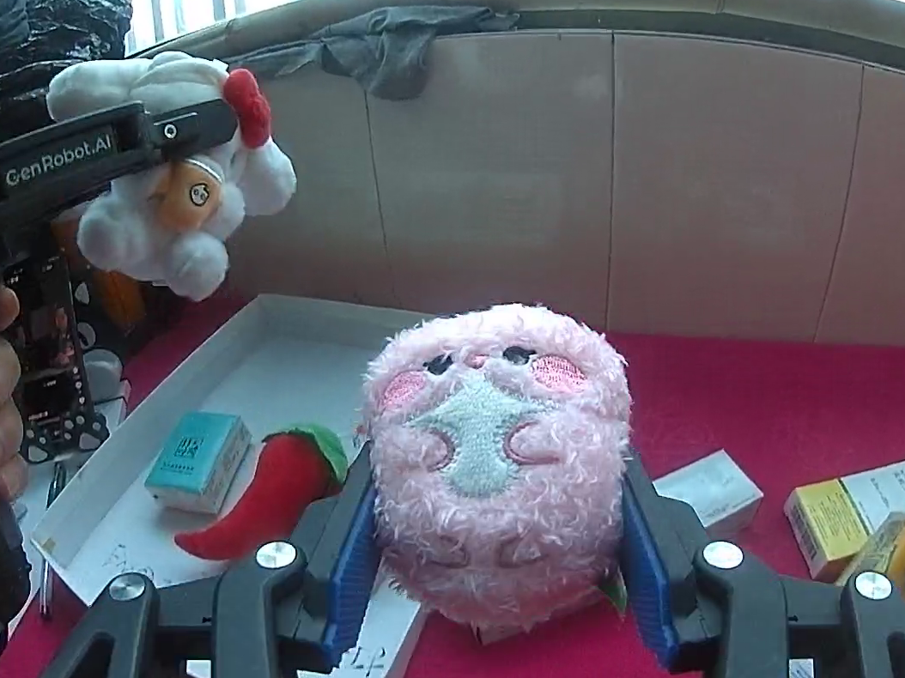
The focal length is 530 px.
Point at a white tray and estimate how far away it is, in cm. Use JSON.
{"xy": [287, 360], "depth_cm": 43.7}
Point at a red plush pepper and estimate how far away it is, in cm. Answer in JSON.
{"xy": [300, 464], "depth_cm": 28.4}
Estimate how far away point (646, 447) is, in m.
0.34
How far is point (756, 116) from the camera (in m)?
0.34
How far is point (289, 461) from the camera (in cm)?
28.4
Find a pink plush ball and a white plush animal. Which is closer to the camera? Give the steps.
Pink plush ball: at (496, 414), depth ≈ 10.1 cm
White plush animal: at (162, 225), depth ≈ 16.6 cm
Comparison: 10.1 < 16.6
Closer: pink plush ball
